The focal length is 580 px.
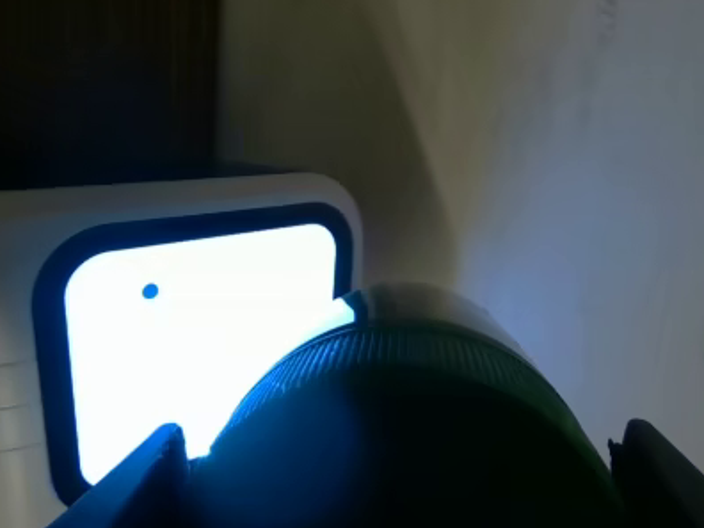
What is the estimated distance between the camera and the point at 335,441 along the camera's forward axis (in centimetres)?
7.4

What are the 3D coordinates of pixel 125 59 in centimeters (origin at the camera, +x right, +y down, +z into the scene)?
(-7.8, -7.0, 20.1)

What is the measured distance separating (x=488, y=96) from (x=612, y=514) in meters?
0.147

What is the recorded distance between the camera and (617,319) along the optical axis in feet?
0.594

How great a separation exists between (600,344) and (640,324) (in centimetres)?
1.5

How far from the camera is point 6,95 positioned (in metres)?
0.171

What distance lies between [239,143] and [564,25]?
13.7 centimetres

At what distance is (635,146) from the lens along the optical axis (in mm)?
170

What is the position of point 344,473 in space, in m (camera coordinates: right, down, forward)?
(-0.001, 0.026, 0.074)

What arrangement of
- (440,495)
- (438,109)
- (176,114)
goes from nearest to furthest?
(440,495)
(438,109)
(176,114)

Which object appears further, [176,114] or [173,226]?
[176,114]

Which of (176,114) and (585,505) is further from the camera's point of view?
(176,114)

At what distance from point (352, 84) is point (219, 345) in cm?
11.3

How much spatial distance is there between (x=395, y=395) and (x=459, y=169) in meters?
0.140

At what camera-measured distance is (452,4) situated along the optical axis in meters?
0.190

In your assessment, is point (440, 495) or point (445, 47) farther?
point (445, 47)

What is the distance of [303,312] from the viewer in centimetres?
17.1

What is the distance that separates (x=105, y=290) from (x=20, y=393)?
2.6 cm

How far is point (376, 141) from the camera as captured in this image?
0.703 feet

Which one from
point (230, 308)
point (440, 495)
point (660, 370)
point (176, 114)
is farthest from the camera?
point (176, 114)

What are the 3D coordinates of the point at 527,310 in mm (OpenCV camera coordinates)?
(61, 16, 196)

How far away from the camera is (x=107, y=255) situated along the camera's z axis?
12.9cm

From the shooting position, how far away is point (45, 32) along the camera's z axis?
0.578ft
